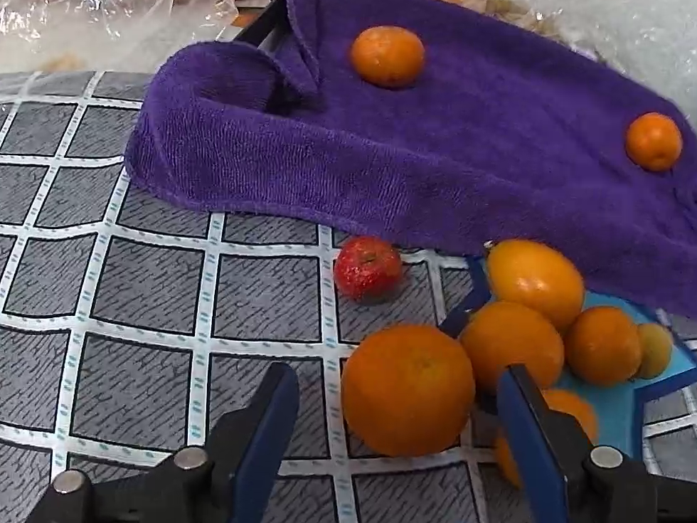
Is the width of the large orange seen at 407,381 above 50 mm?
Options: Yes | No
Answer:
No
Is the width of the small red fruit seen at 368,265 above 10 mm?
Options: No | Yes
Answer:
Yes
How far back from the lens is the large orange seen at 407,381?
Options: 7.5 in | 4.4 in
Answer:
4.4 in
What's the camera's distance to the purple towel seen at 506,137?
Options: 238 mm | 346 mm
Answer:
238 mm
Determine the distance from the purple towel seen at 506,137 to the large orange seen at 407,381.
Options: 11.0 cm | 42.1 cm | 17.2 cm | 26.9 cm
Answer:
17.2 cm
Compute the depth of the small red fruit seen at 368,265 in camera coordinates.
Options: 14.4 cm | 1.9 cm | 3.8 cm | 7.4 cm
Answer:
14.4 cm
